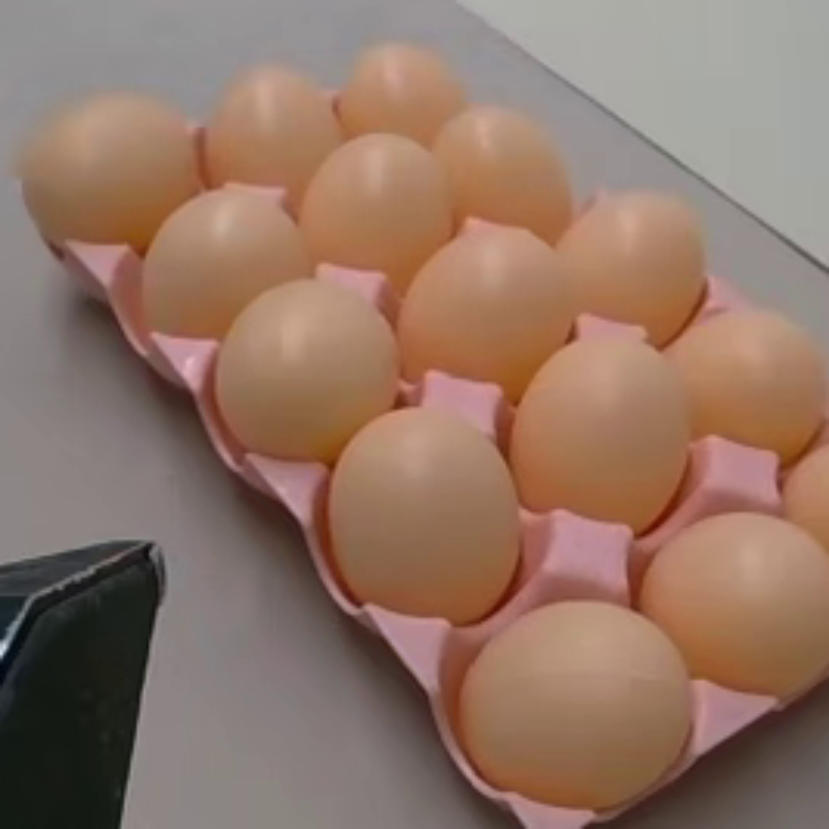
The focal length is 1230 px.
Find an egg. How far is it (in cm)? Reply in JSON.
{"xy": [579, 693], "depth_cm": 22.0}
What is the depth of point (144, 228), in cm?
32.9
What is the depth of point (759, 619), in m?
0.239
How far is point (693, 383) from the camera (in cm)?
28.6
